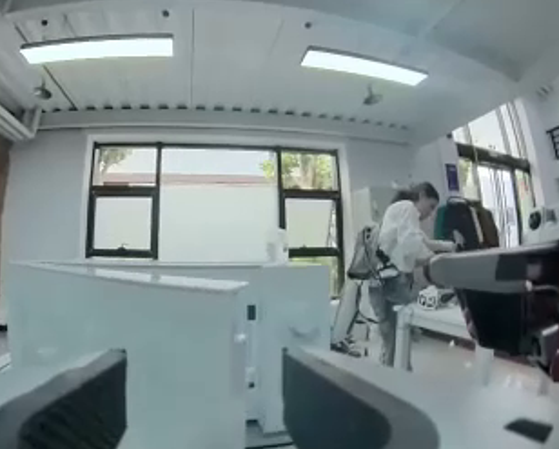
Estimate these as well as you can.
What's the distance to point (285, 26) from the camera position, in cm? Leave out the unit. 200.9
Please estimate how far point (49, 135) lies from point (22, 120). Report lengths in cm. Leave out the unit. 38.7
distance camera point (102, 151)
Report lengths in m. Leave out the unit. 2.942
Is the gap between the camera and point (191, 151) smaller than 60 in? no
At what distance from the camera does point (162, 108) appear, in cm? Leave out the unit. 294.8
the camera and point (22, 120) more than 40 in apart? yes
